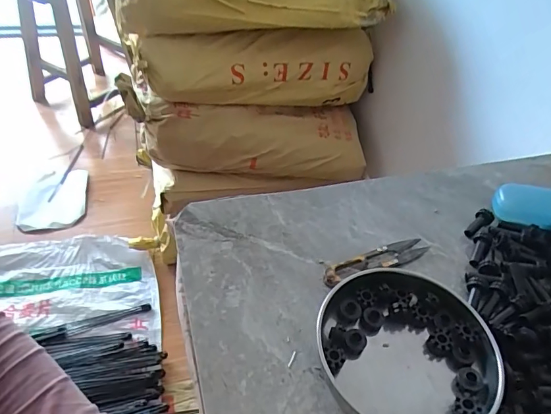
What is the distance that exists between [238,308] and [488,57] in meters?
1.548

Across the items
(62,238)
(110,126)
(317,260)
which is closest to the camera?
(317,260)

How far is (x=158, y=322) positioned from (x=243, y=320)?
0.952 metres

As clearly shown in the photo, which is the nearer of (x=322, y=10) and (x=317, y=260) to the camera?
(x=317, y=260)

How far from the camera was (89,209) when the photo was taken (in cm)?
160.1

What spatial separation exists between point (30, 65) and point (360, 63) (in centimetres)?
181.6

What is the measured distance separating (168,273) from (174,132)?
18.89 inches

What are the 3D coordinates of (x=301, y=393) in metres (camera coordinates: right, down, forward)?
(0.019, 0.141, 0.321)

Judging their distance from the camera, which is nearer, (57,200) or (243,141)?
(243,141)

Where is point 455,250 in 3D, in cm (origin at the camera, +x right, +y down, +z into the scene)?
(18.8, 4.5, 44.2)

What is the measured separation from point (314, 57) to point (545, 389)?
95.3 centimetres

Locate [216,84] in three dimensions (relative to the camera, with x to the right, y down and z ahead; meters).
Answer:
(-0.146, -0.301, 1.053)

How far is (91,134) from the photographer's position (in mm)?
2020

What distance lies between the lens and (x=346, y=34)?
1075mm

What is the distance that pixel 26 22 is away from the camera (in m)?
2.324

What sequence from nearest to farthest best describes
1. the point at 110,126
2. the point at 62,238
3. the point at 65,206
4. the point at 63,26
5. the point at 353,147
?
the point at 353,147 → the point at 62,238 → the point at 65,206 → the point at 110,126 → the point at 63,26

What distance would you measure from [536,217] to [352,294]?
0.813 ft

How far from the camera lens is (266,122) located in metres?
1.159

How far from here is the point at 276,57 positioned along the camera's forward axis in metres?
1.074

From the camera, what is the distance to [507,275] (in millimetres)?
401

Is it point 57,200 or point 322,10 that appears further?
point 57,200

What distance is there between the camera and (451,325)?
361mm

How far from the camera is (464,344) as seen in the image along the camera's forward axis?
0.346 metres
